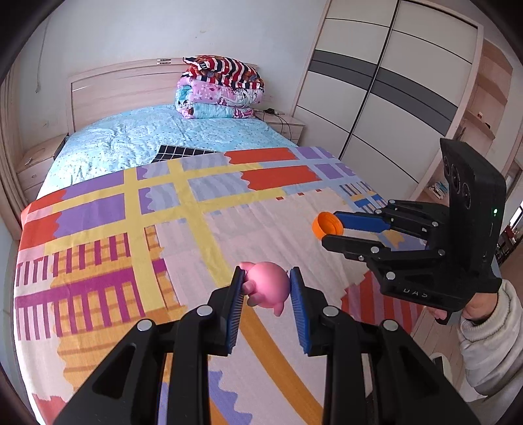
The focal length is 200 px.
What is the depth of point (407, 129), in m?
1.258
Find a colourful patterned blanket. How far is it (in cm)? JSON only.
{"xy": [163, 229], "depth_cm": 24.5}
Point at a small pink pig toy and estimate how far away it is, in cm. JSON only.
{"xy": [267, 288], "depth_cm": 10.8}
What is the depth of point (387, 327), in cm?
6.2
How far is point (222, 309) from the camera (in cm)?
8.1
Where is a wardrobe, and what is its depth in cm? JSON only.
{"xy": [392, 98], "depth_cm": 125.1}
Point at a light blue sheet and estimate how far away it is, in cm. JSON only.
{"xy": [130, 141], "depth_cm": 88.3}
